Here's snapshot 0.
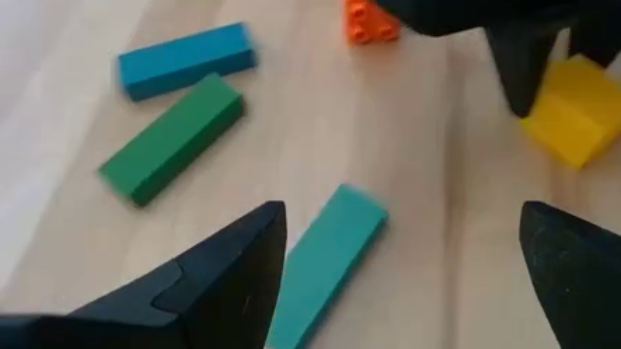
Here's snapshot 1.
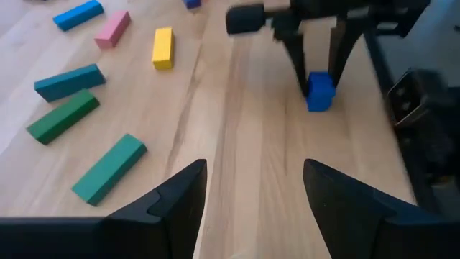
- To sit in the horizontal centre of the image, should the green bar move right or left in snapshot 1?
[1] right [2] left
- [1]
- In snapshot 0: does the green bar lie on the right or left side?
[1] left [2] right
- [1]
